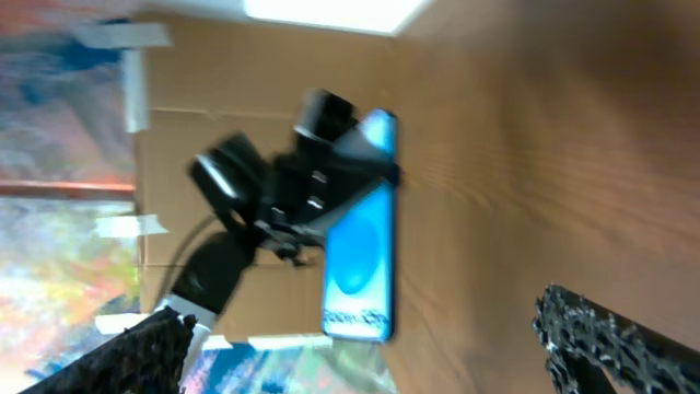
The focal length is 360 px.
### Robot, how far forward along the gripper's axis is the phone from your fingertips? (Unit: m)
0.123 meters

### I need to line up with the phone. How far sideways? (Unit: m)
right 0.007 meters

